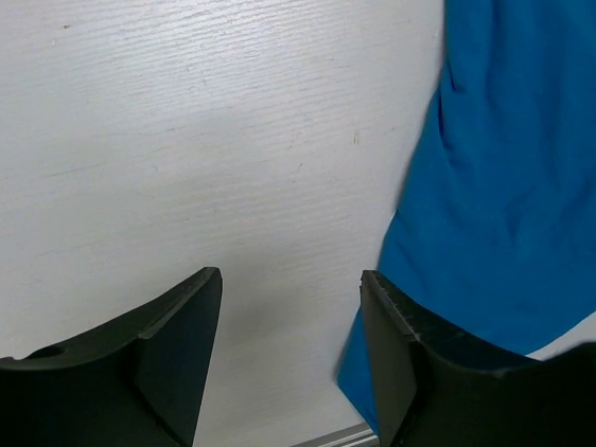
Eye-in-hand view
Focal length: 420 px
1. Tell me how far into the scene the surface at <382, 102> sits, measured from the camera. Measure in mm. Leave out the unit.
259
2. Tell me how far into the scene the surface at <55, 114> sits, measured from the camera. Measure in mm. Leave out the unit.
228
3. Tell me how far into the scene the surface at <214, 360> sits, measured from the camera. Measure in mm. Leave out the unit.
272
